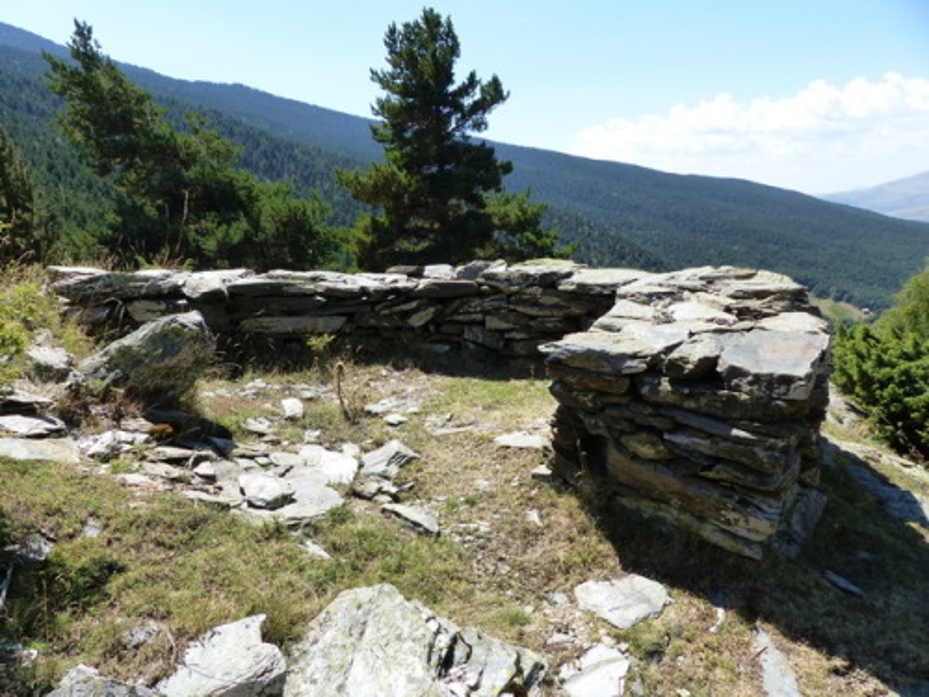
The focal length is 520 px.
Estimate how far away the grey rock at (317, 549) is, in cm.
376.8
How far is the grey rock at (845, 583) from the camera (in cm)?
439.5
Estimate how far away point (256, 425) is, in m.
5.785
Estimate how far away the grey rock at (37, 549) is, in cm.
297.7
